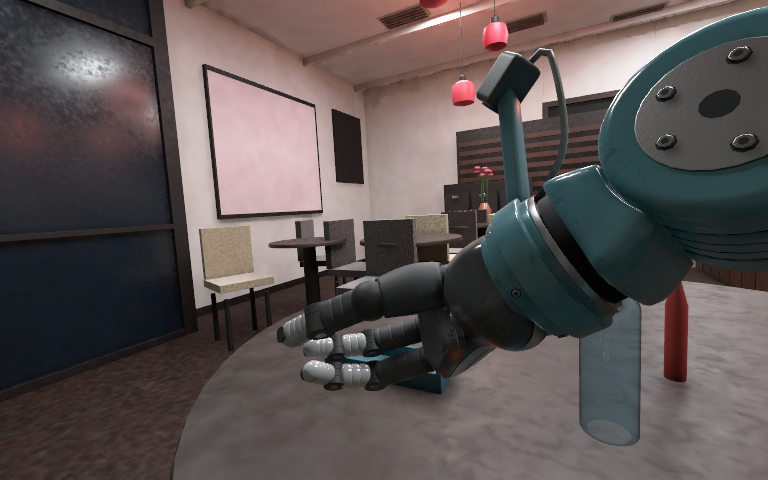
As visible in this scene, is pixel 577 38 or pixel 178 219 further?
pixel 577 38

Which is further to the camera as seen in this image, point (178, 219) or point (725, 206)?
point (178, 219)

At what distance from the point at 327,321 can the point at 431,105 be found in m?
6.408

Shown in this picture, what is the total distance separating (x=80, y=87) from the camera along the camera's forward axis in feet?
8.060

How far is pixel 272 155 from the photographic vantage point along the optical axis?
14.858 feet

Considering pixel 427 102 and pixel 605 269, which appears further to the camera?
pixel 427 102

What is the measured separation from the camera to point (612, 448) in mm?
344

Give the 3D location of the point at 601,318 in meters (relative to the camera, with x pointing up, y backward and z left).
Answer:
(-0.031, -0.136, -0.085)

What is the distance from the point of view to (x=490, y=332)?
0.150 m

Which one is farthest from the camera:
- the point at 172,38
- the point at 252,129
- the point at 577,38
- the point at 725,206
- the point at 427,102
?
the point at 427,102

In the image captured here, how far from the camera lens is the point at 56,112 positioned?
2.340m

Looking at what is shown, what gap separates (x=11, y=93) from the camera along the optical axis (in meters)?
2.150

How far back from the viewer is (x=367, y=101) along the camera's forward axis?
663.9 cm

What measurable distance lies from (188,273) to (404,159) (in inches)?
170.02

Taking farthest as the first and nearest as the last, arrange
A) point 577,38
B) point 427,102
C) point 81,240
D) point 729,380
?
point 427,102 > point 577,38 > point 81,240 > point 729,380

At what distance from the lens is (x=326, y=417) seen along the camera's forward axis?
16.64 inches

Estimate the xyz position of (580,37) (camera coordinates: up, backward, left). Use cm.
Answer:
(274.9, -472.2, -266.8)

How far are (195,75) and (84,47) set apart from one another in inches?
48.01

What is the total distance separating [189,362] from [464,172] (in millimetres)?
4615

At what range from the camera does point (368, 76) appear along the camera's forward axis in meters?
5.953

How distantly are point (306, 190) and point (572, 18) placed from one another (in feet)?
13.632

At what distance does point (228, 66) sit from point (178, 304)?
2723mm

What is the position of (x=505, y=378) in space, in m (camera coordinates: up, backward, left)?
(-0.196, -0.492, -0.172)
